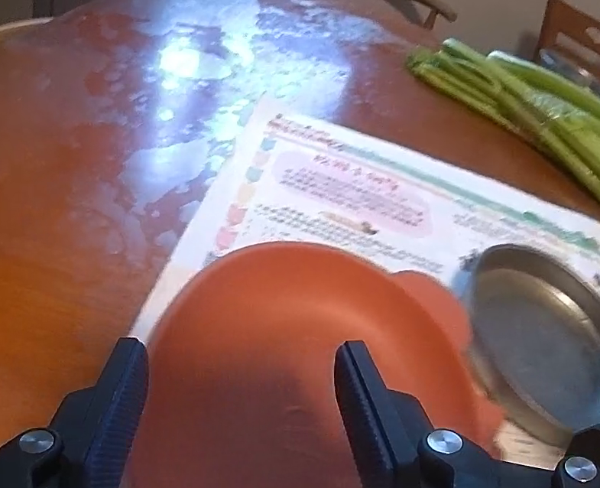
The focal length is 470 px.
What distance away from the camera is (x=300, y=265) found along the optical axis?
0.670ft

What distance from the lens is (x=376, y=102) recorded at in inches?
16.55

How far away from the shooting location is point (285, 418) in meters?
0.168

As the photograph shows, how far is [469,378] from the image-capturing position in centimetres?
18.9

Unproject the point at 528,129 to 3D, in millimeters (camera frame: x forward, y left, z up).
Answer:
(460, -251, 120)

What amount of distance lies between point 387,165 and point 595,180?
0.264 metres

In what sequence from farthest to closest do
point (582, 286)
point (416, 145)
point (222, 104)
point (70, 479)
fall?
point (416, 145)
point (222, 104)
point (582, 286)
point (70, 479)

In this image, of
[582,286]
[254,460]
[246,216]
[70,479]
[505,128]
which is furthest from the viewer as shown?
[505,128]

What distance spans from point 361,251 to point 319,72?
23.7 cm

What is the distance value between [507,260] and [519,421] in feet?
0.372

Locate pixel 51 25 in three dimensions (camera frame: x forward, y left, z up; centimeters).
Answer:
(36.7, 23.1, 20.7)

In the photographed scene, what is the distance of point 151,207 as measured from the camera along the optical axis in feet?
0.792

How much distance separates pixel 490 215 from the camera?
33.7cm

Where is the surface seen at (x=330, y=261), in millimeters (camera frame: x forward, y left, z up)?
(208, -14, -8)

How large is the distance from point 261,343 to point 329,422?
0.136ft

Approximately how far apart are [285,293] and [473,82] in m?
0.398

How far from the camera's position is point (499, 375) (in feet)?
0.666

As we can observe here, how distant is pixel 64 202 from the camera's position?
22.5 cm

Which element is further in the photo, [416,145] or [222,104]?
[416,145]

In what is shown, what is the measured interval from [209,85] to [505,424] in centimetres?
31.2

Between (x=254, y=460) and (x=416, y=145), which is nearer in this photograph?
(x=254, y=460)

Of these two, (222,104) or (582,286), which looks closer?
(582,286)

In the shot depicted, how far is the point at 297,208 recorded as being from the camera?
0.898ft
